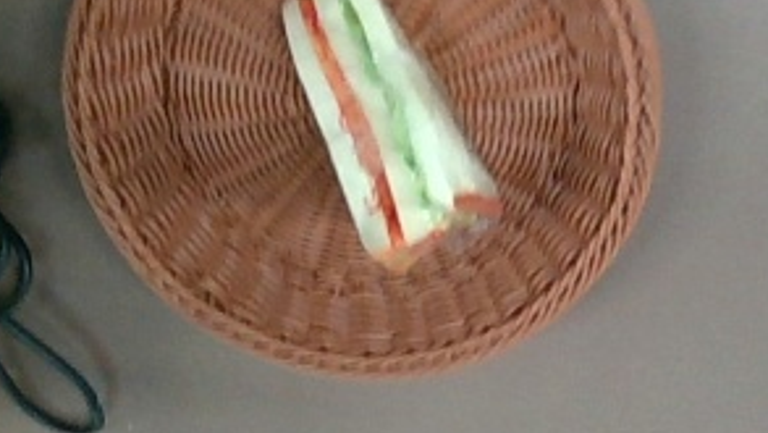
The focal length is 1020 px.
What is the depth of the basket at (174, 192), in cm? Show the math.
Actual size ≈ 29.1 cm
Edge pixels: (64, 93), (659, 93)
Size in pixels = 659 − 64 = 595 px
Distance = focal length × actual size ÷ size in pixels = 1020 × 29.1 ÷ 595 = 49.9 cm
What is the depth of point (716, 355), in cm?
60.1
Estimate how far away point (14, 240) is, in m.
0.585
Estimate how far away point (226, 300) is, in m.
0.552
